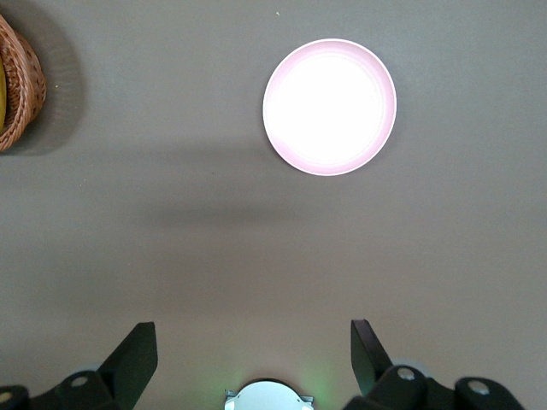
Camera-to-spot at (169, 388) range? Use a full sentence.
The spot at (169, 388) lies at roughly 70.3 centimetres from the camera.
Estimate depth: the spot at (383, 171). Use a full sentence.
The spot at (383, 171) lies at roughly 53.2 centimetres from the camera.
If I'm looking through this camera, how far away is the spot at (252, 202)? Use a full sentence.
The distance between the lens and the spot at (252, 202) is 56.6 centimetres.
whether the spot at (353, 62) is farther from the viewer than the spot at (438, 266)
No
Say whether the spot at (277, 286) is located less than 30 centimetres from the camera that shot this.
No
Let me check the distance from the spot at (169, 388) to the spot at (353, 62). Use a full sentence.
The spot at (169, 388) and the spot at (353, 62) are 72.5 centimetres apart.
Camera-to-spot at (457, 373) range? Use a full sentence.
Relative to the camera, the spot at (457, 373) sits at a depth of 63.4 centimetres.
